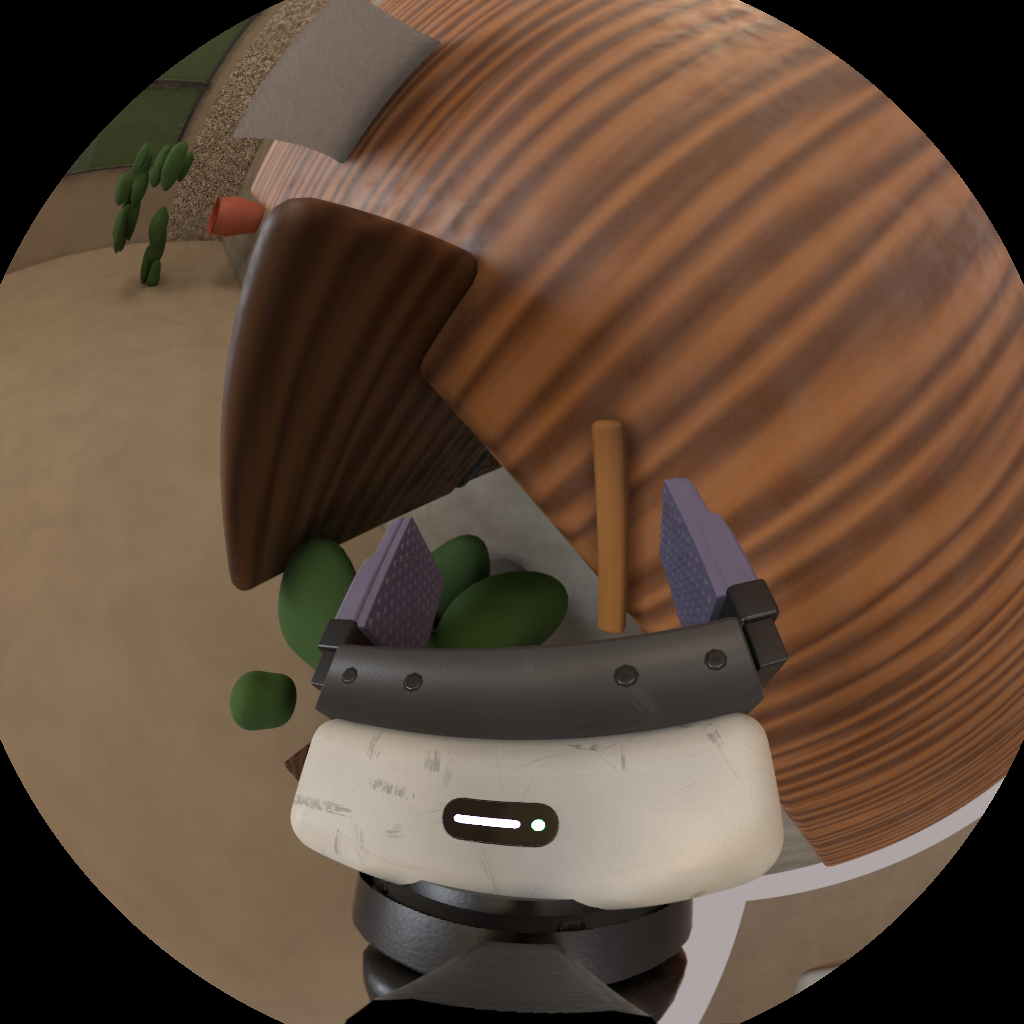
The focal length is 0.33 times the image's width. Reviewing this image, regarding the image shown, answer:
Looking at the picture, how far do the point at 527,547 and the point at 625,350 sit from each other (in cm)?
109.6

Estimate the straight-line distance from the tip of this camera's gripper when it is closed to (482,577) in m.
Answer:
0.542

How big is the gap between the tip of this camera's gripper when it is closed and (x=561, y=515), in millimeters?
120

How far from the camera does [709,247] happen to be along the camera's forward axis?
0.439ft

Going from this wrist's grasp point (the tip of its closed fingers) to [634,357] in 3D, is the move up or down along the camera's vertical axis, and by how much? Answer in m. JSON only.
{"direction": "up", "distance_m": 0.105}

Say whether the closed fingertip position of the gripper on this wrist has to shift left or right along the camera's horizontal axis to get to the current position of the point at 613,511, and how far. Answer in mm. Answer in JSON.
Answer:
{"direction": "right", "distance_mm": 54}

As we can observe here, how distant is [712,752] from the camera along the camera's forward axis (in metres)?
0.038

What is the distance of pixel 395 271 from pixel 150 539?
1.566 m

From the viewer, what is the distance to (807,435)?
0.472 ft

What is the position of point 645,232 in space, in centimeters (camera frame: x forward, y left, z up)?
(14.9, -8.4, 17.5)

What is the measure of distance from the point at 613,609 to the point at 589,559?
1.66 inches

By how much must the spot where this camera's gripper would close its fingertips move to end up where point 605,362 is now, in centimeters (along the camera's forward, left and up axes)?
(6.4, -4.8, 10.5)

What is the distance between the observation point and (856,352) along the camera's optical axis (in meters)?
0.108

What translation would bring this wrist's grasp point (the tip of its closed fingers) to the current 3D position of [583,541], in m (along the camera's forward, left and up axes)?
(0.115, -0.042, -0.012)

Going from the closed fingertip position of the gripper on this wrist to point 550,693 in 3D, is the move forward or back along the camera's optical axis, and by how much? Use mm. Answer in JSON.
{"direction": "back", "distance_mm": 75}

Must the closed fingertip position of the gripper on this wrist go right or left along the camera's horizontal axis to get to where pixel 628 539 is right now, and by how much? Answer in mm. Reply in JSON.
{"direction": "right", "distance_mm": 67}

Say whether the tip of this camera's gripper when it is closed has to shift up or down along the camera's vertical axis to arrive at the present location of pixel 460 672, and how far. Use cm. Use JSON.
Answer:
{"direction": "down", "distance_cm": 2.3}

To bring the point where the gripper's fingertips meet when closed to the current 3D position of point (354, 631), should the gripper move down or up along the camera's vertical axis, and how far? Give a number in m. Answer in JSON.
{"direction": "down", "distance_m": 0.025}

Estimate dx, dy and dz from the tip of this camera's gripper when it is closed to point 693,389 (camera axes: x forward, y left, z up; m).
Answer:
(0.043, -0.098, 0.083)

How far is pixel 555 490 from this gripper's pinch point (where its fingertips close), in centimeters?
11.7
